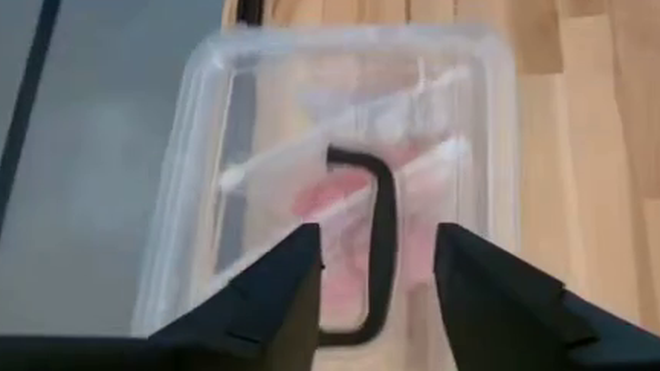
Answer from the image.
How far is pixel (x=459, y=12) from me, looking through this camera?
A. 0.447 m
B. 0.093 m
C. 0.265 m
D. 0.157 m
A. 0.447 m
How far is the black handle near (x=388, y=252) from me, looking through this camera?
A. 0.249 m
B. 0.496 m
A. 0.249 m
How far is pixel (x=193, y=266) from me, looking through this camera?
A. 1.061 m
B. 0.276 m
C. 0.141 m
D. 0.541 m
B. 0.276 m
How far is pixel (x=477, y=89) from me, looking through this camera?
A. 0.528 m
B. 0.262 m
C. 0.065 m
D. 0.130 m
B. 0.262 m
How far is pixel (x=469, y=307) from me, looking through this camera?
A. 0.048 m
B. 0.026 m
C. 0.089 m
C. 0.089 m
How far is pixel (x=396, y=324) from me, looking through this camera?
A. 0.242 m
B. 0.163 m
A. 0.242 m
